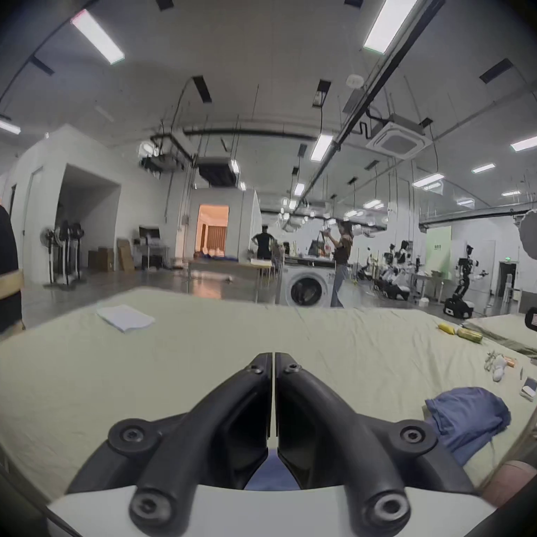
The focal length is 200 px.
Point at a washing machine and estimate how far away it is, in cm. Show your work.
Location: (306, 286)
Endpoints: (281, 279), (333, 284)
Span in pixels = sqrt((333 - 281)^2 + (284 - 279)^2) = 52 px
True span ≈ 59.3 cm
Distance = focal length * true span / span in pixels = 200 * 59.3 / 52 = 228.1 cm
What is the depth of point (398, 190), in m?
6.213
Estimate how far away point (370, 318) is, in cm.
98.4
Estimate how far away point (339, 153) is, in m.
6.965
